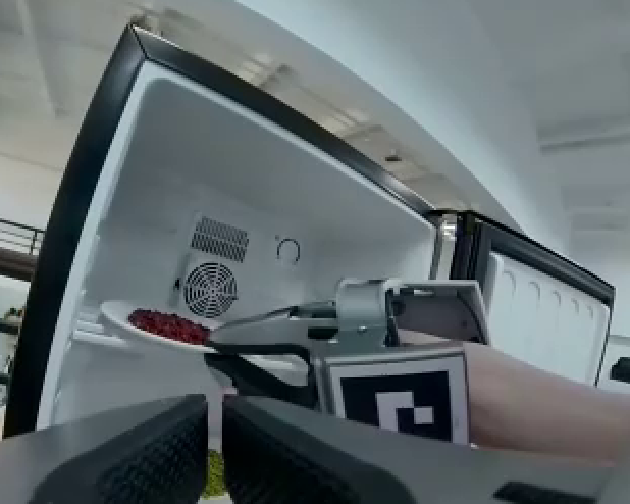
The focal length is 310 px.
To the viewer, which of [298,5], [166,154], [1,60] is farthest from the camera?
[1,60]

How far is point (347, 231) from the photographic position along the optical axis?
1.509 ft

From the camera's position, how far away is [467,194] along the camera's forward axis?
2.551 meters

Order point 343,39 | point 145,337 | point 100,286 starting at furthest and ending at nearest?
point 343,39
point 100,286
point 145,337

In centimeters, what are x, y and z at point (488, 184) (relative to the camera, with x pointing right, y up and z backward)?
(139.7, 51.0, -244.8)

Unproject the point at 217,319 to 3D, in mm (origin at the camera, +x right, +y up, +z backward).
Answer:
(-135, -98, -417)

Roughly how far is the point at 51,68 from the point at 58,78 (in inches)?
11.55

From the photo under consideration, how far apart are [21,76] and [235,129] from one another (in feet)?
16.975

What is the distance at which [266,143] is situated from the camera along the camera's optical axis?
9.83 inches

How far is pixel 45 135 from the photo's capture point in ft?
10.661

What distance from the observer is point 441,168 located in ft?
7.261

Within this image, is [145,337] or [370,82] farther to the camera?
[370,82]

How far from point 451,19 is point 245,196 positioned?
9.353 ft

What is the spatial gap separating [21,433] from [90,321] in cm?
10.4

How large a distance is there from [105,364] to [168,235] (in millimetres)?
192

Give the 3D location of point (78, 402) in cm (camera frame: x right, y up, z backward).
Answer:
(-28.8, -20.5, -29.6)

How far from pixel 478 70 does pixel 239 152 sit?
3.070m

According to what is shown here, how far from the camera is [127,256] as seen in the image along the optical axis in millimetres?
334

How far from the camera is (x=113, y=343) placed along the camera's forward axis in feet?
0.637

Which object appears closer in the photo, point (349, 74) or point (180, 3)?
point (180, 3)

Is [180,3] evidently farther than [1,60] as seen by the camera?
No

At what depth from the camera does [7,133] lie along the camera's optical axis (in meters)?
2.827

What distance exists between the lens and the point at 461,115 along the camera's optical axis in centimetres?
219.2
